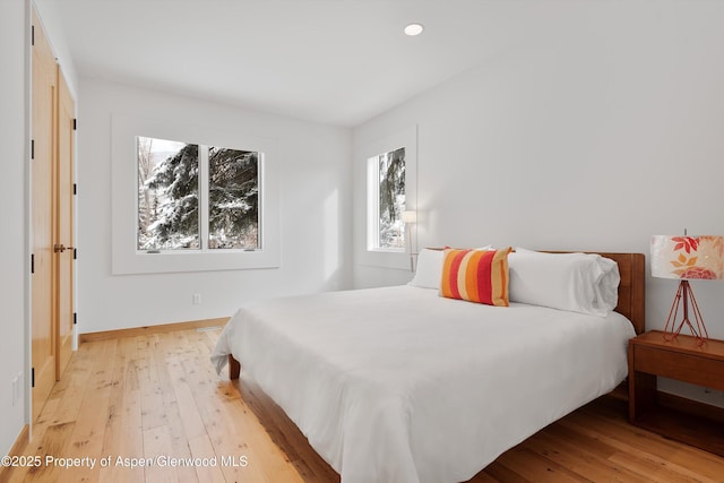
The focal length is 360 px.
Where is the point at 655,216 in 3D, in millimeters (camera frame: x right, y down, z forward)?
(1842, -156, 2273)

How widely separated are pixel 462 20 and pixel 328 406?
2797 mm

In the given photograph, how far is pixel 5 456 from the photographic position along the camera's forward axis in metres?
1.54

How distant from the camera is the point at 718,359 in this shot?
1702 mm

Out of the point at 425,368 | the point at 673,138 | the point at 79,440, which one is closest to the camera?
the point at 425,368

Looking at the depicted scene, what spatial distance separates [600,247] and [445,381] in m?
1.88

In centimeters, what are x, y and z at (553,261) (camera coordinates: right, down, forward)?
(128, 14, 242)

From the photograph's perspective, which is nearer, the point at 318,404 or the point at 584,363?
the point at 318,404

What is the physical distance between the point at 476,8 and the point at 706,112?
5.12ft

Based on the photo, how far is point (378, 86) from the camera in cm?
390

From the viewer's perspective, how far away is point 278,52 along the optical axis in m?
3.20

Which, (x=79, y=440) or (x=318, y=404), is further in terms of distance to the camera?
(x=79, y=440)

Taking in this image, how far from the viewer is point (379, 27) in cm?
282

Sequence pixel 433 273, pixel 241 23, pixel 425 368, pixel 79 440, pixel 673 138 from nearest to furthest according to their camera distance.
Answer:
pixel 425 368 < pixel 79 440 < pixel 673 138 < pixel 241 23 < pixel 433 273

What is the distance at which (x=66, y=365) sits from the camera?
2.92 metres

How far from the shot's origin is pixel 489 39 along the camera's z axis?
298 cm

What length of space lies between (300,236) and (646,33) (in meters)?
3.95

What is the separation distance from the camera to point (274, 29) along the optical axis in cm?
285

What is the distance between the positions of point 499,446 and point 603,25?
9.13ft

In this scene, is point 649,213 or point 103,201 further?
point 103,201

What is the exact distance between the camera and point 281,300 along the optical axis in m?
2.74

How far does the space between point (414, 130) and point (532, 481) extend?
3479 mm

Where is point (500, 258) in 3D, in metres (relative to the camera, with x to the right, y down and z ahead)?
(0.98, 0.12, 2.56)
